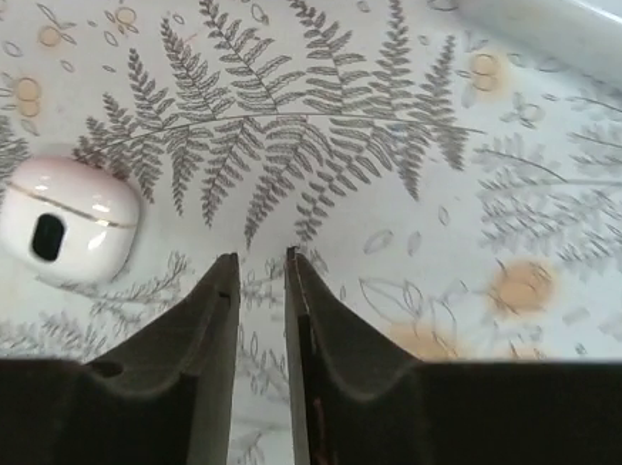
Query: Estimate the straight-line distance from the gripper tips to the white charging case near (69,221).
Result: 9.3 cm
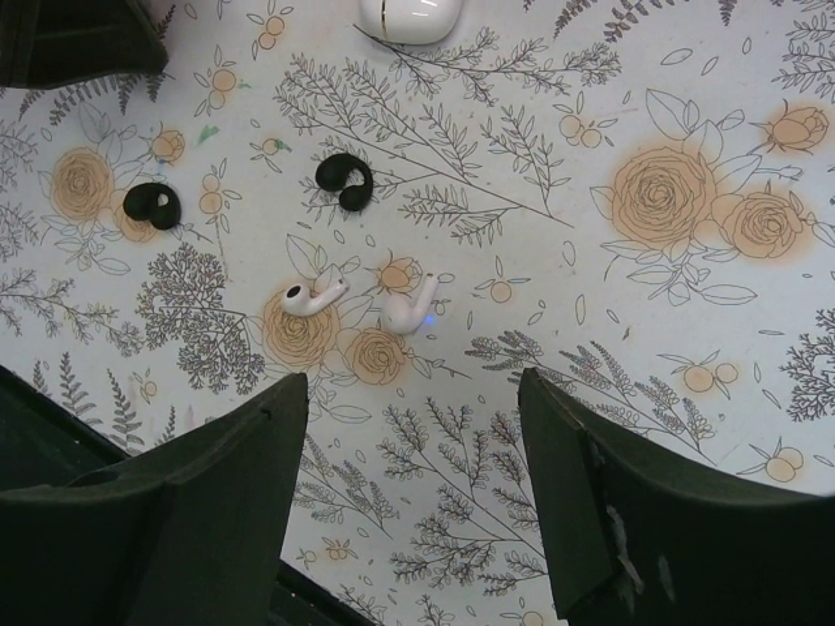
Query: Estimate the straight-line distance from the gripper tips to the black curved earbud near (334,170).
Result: 12.4 cm
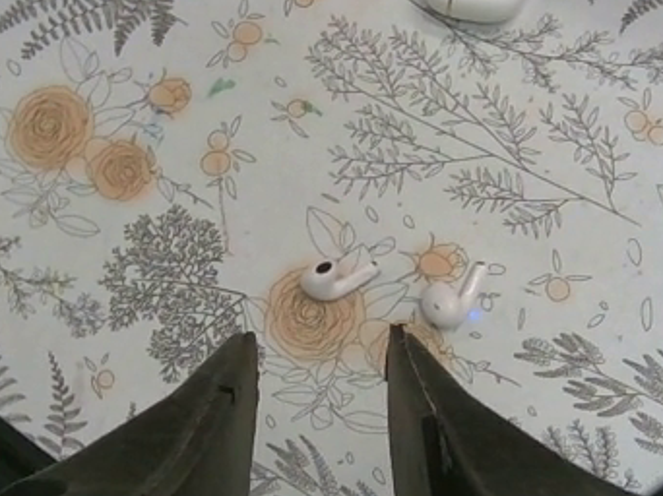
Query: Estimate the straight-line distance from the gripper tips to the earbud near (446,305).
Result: 15.3 cm
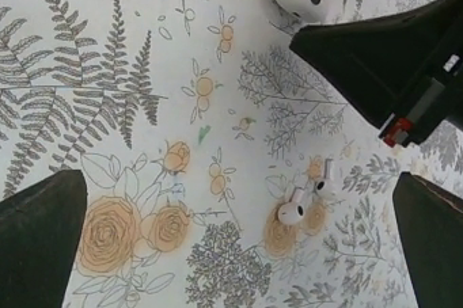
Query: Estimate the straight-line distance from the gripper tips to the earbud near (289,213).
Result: 22.1 cm
